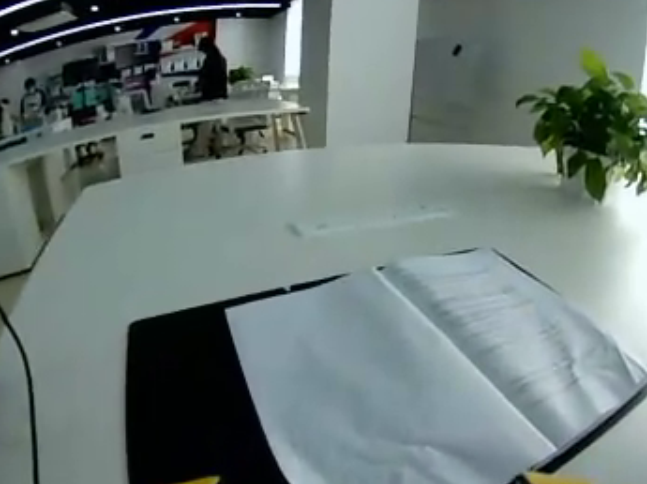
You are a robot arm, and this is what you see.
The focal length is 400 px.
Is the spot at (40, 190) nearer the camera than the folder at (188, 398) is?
no

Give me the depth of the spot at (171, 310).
0.419 metres

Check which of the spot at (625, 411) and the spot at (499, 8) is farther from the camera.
the spot at (499, 8)

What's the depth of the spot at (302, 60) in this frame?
3.049 metres

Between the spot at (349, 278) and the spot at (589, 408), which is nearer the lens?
the spot at (589, 408)

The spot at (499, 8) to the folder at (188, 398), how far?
3.583 metres

